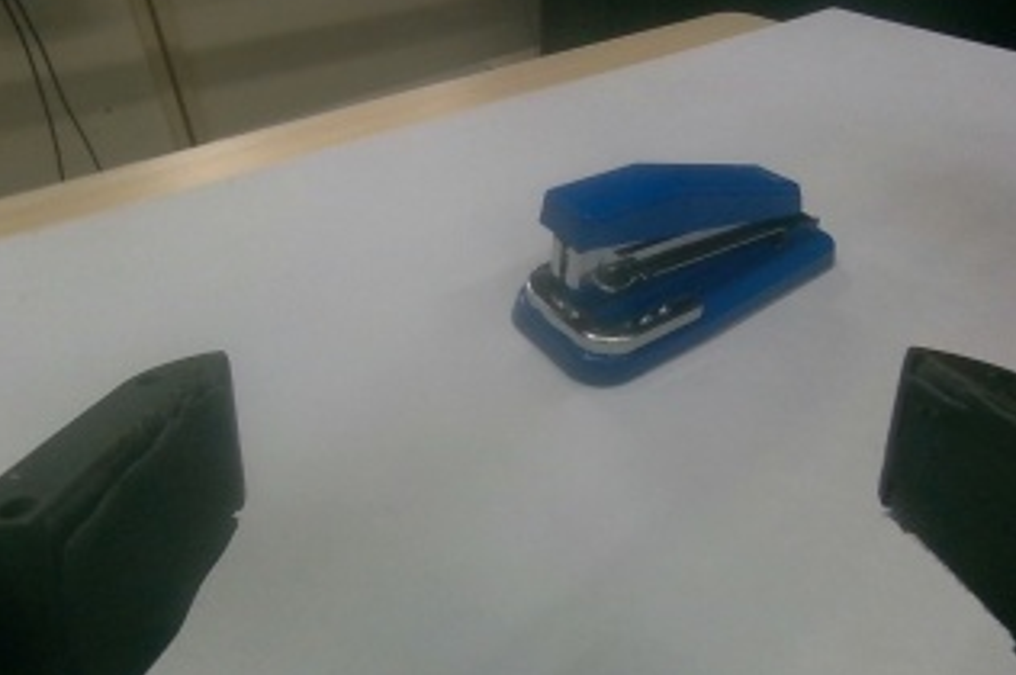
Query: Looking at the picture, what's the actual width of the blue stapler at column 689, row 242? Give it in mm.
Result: About 68 millimeters.
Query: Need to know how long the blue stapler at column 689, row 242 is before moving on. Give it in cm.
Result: I'd guess 11.6 centimeters.
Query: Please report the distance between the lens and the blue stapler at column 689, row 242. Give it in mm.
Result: I'd say 257 millimeters.
